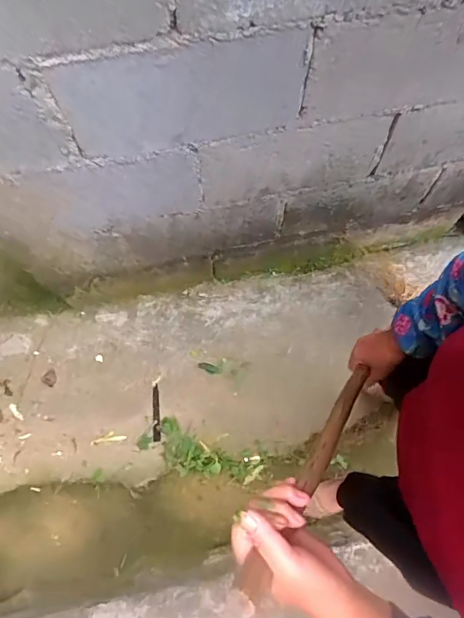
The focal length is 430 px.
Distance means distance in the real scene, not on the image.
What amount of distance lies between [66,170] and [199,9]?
0.361 m

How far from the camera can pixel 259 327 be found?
1.333m

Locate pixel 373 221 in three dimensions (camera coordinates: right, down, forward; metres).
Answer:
(0.389, -0.238, 1.178)

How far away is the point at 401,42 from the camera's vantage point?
663 mm

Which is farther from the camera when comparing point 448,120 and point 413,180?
point 413,180

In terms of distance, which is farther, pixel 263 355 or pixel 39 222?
pixel 263 355

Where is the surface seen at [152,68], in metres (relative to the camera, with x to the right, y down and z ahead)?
(-0.113, -0.341, 0.638)

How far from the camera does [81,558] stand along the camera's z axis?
43.45 inches

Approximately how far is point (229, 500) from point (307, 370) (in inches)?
17.09

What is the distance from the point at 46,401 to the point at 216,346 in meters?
0.516

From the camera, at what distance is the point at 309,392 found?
1.258 m

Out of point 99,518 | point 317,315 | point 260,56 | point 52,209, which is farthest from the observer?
point 317,315

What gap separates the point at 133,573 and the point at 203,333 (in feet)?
2.221

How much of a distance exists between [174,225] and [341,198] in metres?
0.402

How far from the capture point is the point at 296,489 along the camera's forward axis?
38.6 centimetres

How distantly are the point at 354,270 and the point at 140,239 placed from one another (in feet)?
2.205

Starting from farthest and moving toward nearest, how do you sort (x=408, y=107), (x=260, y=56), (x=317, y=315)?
(x=317, y=315)
(x=408, y=107)
(x=260, y=56)

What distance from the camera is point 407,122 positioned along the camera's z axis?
83.6cm

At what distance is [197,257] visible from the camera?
46.92 inches

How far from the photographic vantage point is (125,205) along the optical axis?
91.3 centimetres

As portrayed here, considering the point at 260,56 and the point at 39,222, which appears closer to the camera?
the point at 260,56

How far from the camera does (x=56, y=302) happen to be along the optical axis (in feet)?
4.347

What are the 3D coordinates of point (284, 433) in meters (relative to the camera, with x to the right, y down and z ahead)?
(0.152, 0.363, 1.219)
